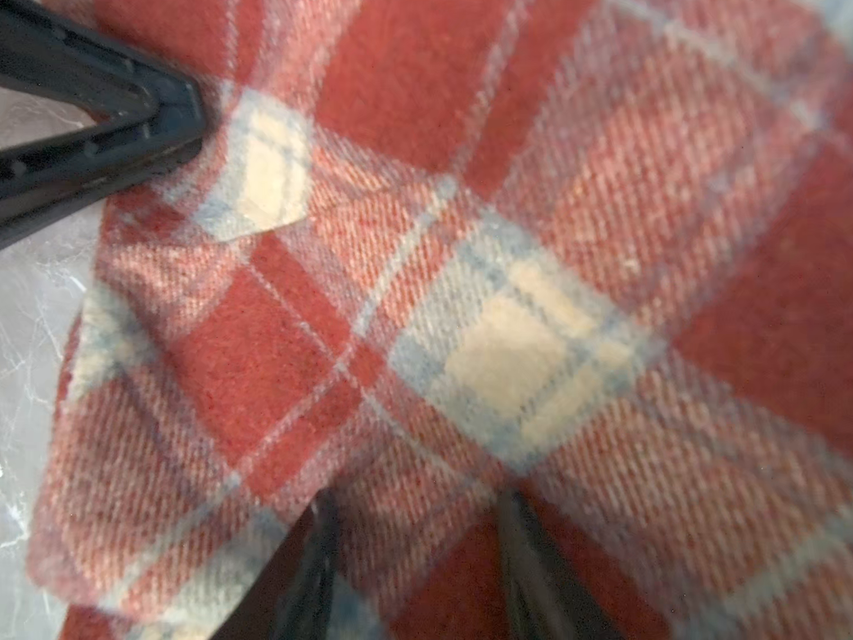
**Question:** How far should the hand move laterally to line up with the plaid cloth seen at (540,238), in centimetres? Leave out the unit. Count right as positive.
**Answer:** +2.6

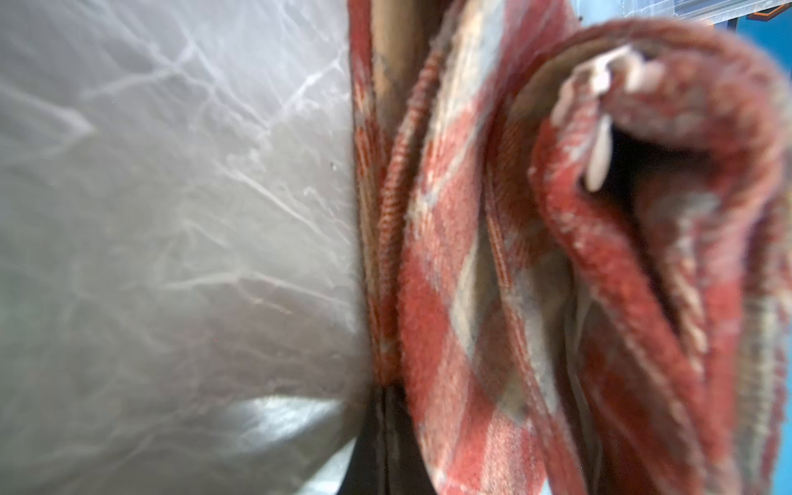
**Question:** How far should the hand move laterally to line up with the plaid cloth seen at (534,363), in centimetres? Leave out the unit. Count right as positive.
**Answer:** +5.1

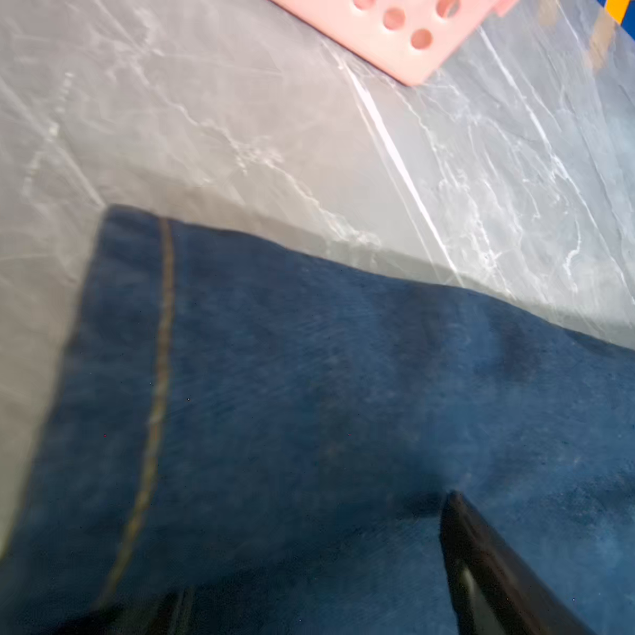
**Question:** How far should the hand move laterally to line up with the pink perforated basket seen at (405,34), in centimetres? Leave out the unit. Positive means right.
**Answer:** +3.7

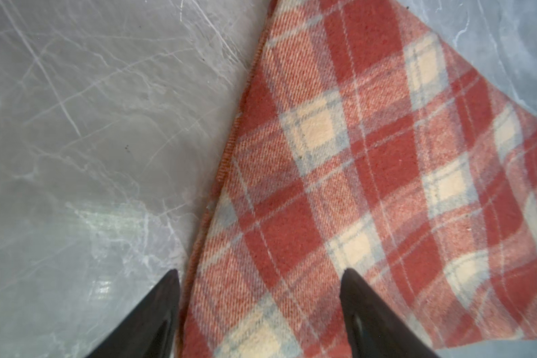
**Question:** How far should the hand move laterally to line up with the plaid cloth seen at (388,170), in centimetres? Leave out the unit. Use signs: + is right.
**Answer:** +10.0

